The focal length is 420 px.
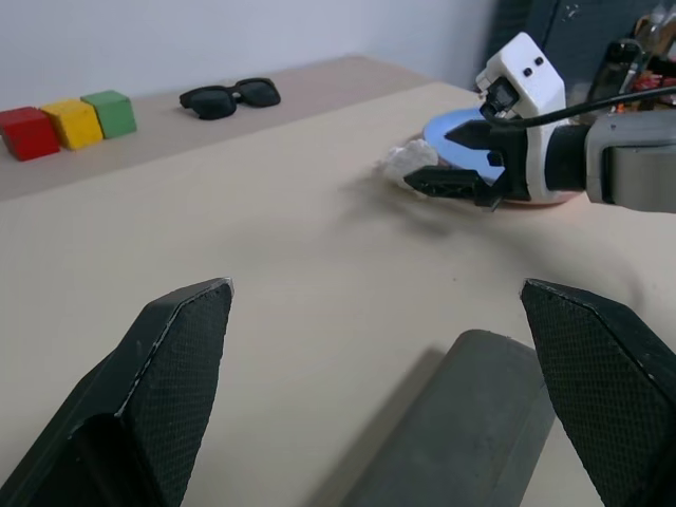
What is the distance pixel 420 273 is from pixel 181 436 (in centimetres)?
26.7

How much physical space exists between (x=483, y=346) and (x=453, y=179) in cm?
16.4

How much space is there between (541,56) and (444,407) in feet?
0.821

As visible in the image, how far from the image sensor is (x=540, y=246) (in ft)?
1.182

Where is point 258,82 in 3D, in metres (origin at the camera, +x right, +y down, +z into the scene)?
(-0.114, -0.251, 0.587)

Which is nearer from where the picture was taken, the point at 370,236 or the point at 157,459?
the point at 157,459

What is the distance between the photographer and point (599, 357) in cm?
7.3

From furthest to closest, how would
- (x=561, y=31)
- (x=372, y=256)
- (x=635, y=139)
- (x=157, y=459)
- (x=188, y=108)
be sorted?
(x=561, y=31)
(x=188, y=108)
(x=372, y=256)
(x=635, y=139)
(x=157, y=459)

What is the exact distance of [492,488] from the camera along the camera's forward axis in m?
0.167

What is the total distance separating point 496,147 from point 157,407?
0.319m

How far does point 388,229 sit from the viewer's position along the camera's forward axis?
0.364 m

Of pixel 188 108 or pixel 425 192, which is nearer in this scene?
pixel 425 192

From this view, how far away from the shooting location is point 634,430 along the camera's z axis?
0.064m

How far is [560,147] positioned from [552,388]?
255mm

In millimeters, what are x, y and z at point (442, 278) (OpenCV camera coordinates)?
(79, 15, 319)

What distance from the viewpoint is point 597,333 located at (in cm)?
7.4

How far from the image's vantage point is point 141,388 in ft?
0.198

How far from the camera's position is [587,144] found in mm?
275

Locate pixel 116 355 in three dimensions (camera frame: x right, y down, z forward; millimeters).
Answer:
(-35, 15, 65)

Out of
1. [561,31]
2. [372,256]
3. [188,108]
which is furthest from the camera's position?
[561,31]

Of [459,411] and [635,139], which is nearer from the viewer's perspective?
[459,411]

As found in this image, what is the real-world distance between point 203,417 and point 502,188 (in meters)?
0.305

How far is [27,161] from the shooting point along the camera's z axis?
1.401ft
